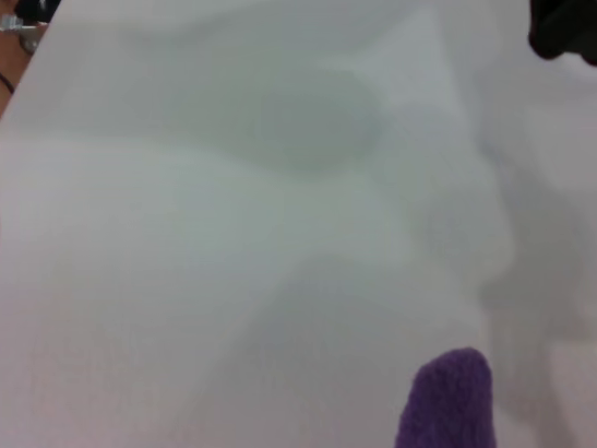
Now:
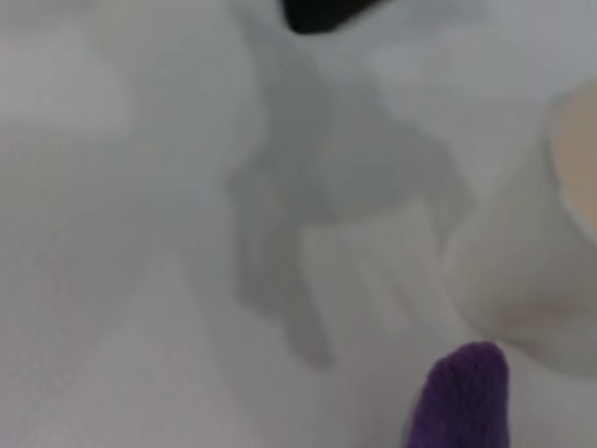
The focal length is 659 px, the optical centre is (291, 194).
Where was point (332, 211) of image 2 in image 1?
[594, 335]
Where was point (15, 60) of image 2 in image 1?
[324, 192]
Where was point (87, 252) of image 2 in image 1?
[383, 353]
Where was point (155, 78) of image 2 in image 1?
[430, 207]
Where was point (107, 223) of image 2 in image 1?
[397, 329]
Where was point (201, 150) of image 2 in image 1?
[471, 271]
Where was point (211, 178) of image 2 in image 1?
[481, 296]
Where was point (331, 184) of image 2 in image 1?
[591, 309]
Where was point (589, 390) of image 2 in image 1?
out of view
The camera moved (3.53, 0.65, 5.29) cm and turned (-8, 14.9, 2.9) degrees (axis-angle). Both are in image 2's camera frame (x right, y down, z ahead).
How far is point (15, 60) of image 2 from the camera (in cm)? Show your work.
Match in image 1: (324, 192)
Lens distortion: small
Without the rotation = (324, 192) rotated by (8, -14.9, -2.9) degrees = (147, 101)
Parallax in x = 147 - 15 = 132 px
Pixels from centre = 147 - 291 = -144 px
Depth = (focal length × move right - pixels from centre × move ahead) / parallax = (659 × 3.53 - (-144) × 5.29) / 132 = (2326.27 - (-761.76)) / 132 = 3088.03 / 132 = 23.4 cm
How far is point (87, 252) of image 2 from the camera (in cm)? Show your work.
Match in image 1: (383, 353)
Lens distortion: small
Without the rotation = (383, 353) rotated by (8, -14.9, -2.9) degrees = (216, 257)
Parallax in x = 216 - 87 = 129 px
Pixels from centre = 216 - 291 = -75 px
Depth = (focal length × move right - pixels from centre × move ahead) / parallax = (659 × 3.53 - (-75) × 5.29) / 129 = (2326.27 - (-396.75)) / 129 = 2723.02 / 129 = 21.1 cm
